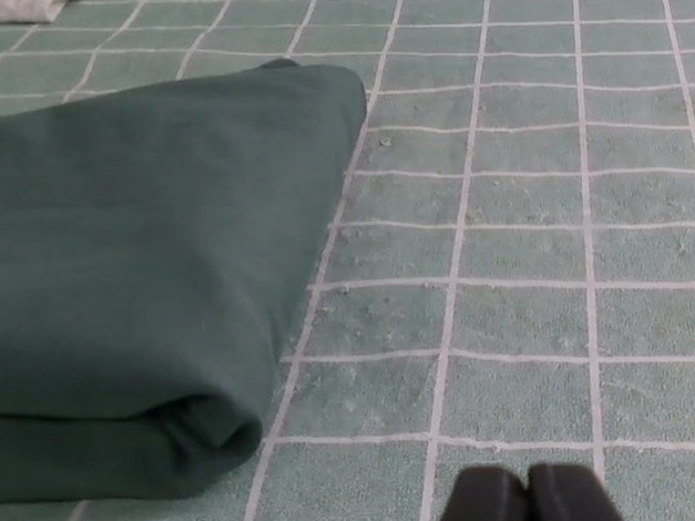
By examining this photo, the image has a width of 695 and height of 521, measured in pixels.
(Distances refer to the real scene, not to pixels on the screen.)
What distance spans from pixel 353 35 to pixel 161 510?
34.4 cm

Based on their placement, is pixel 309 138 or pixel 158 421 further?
pixel 309 138

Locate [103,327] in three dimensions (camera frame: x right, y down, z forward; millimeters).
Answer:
(-66, 18, 329)

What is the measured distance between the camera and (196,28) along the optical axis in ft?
2.128

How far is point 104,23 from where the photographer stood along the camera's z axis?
66.6cm

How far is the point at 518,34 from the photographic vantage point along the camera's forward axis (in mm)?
611

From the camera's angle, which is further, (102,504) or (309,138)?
(309,138)

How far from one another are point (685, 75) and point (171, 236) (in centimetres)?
29.7

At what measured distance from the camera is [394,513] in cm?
33.3

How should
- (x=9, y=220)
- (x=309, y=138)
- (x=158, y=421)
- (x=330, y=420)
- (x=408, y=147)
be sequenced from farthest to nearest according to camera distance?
(x=408, y=147)
(x=309, y=138)
(x=9, y=220)
(x=330, y=420)
(x=158, y=421)

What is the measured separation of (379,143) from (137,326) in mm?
216

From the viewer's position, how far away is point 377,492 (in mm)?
341

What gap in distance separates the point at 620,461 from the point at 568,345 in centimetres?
5.8

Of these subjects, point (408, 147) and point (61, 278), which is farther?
point (408, 147)

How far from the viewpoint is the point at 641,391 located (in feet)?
1.193

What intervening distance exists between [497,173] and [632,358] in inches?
5.31

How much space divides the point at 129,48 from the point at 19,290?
1.016ft

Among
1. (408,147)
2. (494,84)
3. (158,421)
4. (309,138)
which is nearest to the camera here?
(158,421)

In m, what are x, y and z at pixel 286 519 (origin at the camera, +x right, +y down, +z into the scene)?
(-0.017, 0.073, 0.336)

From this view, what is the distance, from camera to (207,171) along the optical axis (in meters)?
0.405

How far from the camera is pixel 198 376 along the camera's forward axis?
318 millimetres

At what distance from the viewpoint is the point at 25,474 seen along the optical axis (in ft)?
1.125

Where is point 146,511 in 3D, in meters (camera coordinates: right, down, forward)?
(-0.057, 0.072, 0.345)
